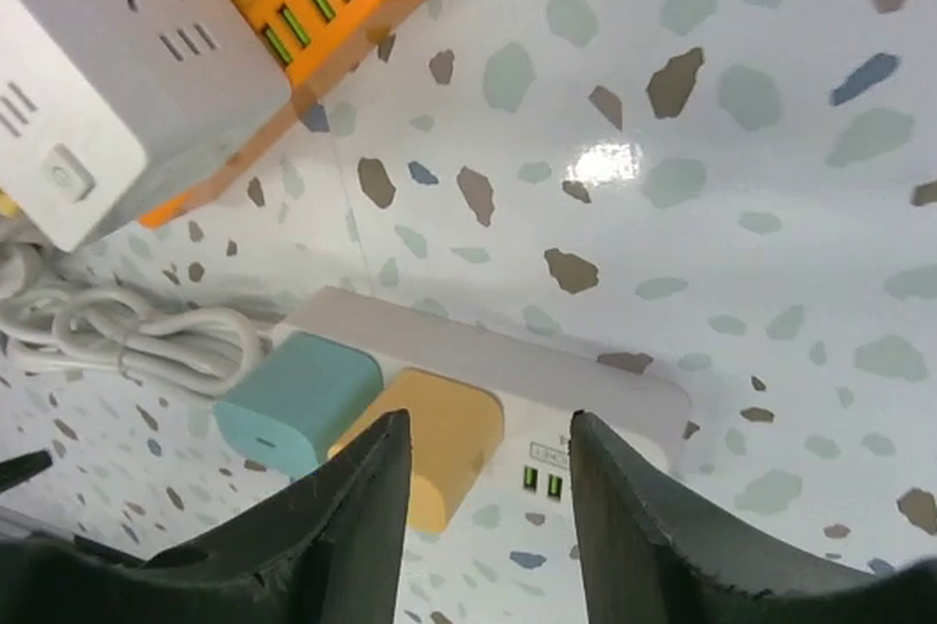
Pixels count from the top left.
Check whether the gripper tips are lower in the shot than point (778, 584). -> No
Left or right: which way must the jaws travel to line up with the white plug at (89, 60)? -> Left
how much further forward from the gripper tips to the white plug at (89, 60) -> 6.9 cm
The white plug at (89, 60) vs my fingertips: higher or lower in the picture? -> Higher
